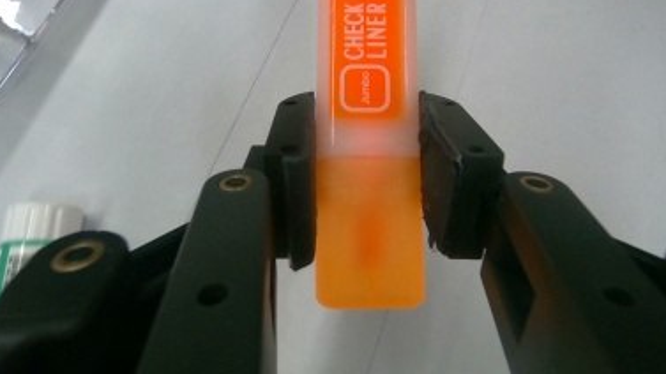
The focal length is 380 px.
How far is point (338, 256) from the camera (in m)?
0.085
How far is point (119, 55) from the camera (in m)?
0.191
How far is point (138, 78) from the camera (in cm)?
18.6
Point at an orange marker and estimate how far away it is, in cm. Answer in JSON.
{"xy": [368, 246], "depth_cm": 8.6}
